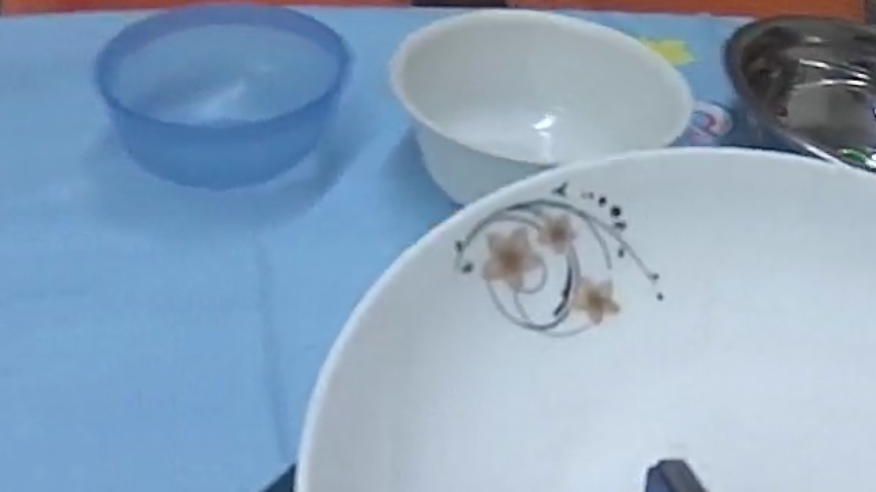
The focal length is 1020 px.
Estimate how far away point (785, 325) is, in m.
0.194
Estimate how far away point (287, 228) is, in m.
0.362
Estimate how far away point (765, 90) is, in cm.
43.8
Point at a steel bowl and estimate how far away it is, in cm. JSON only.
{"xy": [860, 93], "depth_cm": 45.3}
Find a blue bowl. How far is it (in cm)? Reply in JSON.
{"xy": [215, 93], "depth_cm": 41.7}
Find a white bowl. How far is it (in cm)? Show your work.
Pixel: (503, 93)
Endpoints: (413, 122), (657, 54)
Size in the image = √((657 - 413)² + (122 - 54)²) = 253 px
True size ≈ 10.2 cm
Distance from the camera = focal length · true size / size in the image = 1020 · 10.2 / 253 = 41.1 cm
